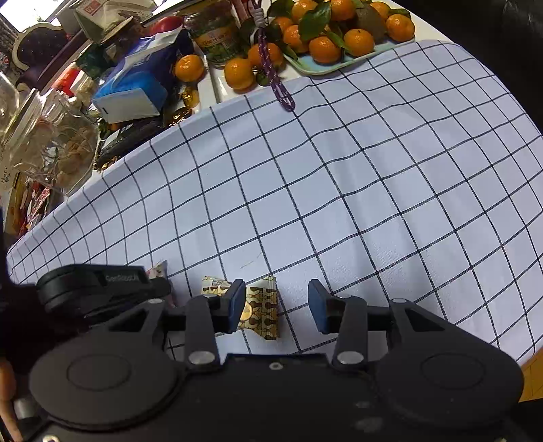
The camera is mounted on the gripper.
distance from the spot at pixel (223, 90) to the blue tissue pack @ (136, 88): 114 mm
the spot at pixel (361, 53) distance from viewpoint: 239 mm
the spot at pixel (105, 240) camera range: 273 mm
